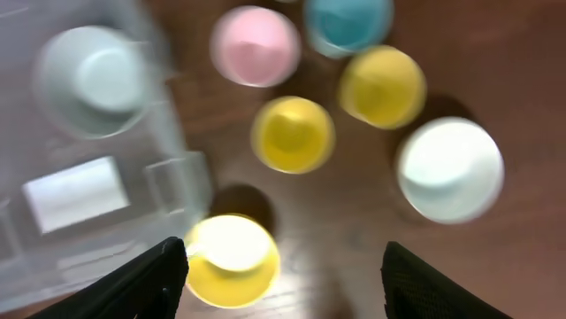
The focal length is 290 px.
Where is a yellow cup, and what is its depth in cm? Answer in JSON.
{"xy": [382, 93], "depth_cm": 32.0}
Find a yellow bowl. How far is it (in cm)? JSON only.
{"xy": [228, 289], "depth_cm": 37.8}
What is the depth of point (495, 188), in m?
0.347
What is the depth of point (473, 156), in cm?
36.5
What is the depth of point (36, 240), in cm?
38.8
